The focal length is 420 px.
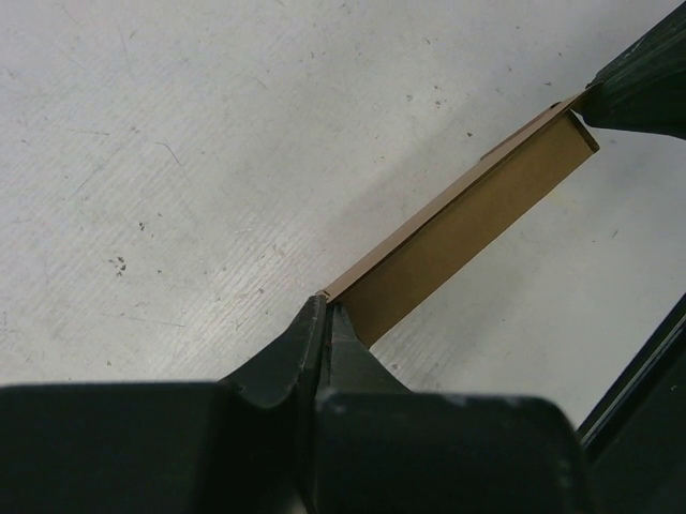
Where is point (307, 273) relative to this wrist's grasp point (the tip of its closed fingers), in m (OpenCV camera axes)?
(-0.015, -0.010, 0.097)

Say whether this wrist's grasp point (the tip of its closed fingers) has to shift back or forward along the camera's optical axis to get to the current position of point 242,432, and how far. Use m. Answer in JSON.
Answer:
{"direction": "back", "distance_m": 0.106}

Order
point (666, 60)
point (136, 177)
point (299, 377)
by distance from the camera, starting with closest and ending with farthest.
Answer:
1. point (299, 377)
2. point (666, 60)
3. point (136, 177)

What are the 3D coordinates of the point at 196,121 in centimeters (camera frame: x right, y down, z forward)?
(-8.6, -8.4, 25.0)

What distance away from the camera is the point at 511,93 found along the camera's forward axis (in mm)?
259

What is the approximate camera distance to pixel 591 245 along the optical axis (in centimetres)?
25.4

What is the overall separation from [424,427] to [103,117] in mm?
279

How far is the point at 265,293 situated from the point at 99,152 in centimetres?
12.9

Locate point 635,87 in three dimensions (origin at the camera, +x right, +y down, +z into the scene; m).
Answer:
(0.095, -0.057, 0.135)

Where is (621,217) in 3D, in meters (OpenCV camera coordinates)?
(0.172, -0.027, 0.256)

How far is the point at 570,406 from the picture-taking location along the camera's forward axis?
0.248 meters

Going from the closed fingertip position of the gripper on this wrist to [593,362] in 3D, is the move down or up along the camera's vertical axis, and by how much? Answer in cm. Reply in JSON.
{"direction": "down", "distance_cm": 4.3}

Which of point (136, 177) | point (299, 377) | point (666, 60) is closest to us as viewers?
point (299, 377)

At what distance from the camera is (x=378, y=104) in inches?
10.03

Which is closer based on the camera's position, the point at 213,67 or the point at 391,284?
the point at 391,284

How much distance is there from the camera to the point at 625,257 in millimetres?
255

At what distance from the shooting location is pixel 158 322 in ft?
0.790

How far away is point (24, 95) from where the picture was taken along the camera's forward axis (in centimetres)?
24.6

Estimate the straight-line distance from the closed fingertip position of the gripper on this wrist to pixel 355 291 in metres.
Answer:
0.015

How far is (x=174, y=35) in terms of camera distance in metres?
0.252

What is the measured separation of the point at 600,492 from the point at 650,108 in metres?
0.220

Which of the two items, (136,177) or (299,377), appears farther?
(136,177)

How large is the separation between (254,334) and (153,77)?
0.541ft

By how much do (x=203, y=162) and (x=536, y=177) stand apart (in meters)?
0.180

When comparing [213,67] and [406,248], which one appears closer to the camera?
[406,248]

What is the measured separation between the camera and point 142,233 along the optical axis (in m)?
0.244

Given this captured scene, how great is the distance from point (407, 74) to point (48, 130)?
21.7 centimetres
